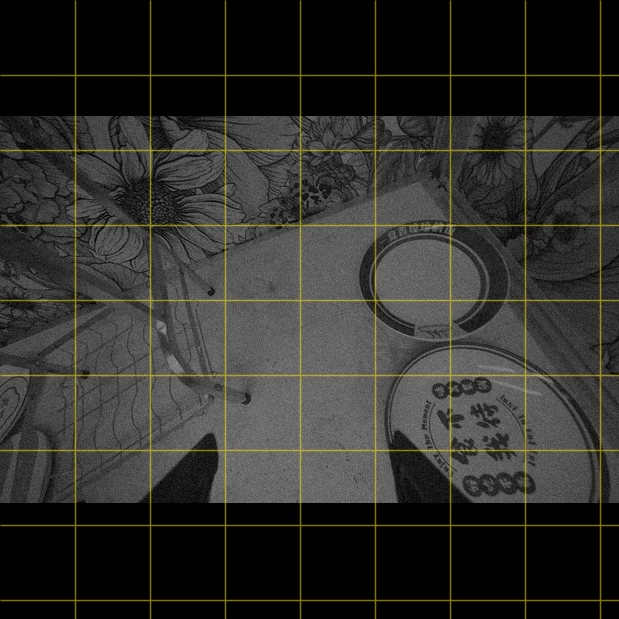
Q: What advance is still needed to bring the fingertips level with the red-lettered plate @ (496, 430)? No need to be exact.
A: 11cm
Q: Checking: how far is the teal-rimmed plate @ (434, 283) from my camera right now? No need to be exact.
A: 35cm
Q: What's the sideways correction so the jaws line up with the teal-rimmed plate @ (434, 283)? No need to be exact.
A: right by 21cm
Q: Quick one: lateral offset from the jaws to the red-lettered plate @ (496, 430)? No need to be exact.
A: right by 23cm
